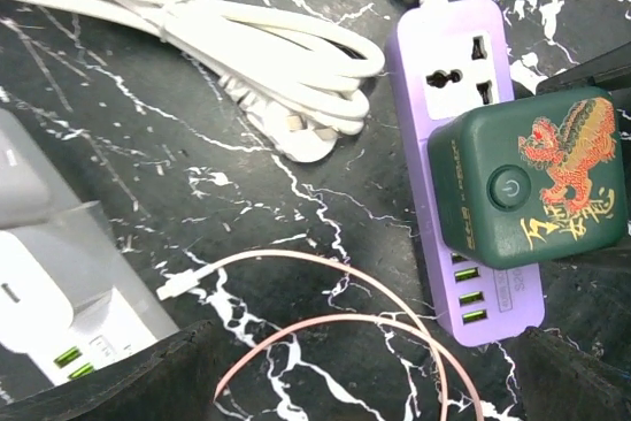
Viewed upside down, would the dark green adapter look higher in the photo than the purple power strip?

No

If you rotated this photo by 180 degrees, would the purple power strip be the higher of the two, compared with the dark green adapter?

Yes

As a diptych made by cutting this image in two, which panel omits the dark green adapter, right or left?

Left

